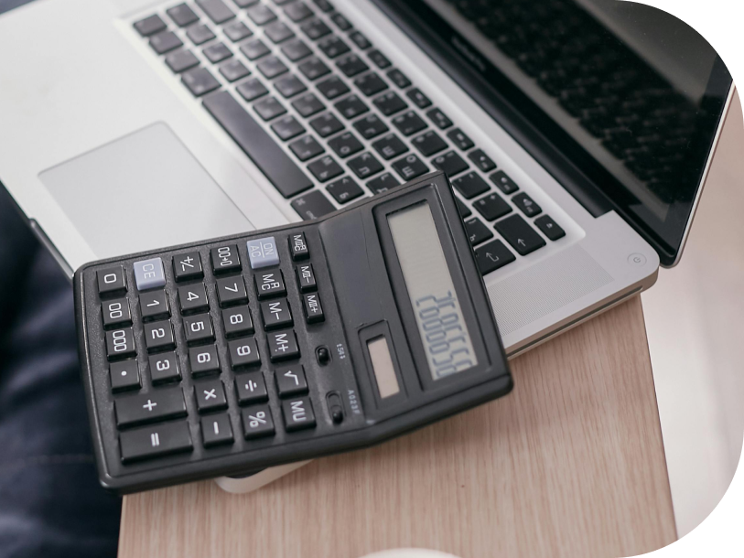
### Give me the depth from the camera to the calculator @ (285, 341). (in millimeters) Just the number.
485

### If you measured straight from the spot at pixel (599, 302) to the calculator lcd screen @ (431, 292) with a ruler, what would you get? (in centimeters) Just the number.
9.4

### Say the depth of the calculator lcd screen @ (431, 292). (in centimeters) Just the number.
48.4

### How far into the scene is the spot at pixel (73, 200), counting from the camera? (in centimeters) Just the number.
55.6

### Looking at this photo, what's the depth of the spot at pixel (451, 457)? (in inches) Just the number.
19.3

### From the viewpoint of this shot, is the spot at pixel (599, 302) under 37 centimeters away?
No.

